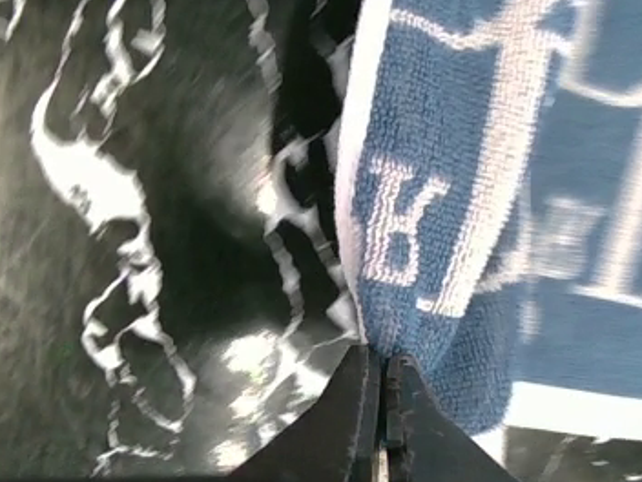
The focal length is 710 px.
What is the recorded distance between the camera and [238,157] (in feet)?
0.587

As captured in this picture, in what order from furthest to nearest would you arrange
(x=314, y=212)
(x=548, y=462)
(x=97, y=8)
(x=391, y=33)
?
1. (x=548, y=462)
2. (x=314, y=212)
3. (x=97, y=8)
4. (x=391, y=33)

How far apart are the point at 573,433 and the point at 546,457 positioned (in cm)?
1.2

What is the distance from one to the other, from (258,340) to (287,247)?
0.086ft

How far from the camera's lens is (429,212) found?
0.147m

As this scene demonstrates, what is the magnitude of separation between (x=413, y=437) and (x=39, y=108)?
0.119 meters

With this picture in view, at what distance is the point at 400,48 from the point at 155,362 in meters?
0.100

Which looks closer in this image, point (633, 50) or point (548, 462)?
point (633, 50)

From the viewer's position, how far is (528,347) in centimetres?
21.0

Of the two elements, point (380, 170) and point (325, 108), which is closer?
point (380, 170)

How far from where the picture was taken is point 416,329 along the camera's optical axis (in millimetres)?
148

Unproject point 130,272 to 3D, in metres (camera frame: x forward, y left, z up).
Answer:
(0.179, 0.046, -0.008)

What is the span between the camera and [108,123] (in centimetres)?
17.0

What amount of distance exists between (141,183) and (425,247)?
7.1 centimetres

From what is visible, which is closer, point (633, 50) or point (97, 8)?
point (97, 8)

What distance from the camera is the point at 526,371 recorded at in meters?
0.212

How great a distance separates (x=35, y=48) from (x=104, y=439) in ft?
0.315

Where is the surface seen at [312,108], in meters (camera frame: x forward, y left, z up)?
(0.181, 0.002, 0.033)

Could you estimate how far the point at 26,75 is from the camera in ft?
0.540

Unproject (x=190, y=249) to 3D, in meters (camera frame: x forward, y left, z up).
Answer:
(0.181, 0.032, -0.002)

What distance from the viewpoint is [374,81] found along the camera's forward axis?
145 mm

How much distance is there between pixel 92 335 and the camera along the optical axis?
18.0 cm

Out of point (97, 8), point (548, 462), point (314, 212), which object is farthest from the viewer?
point (548, 462)
